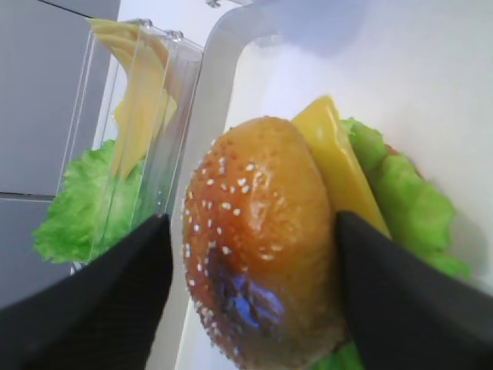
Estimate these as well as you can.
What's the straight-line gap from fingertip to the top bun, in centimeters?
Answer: Roughly 2.1cm
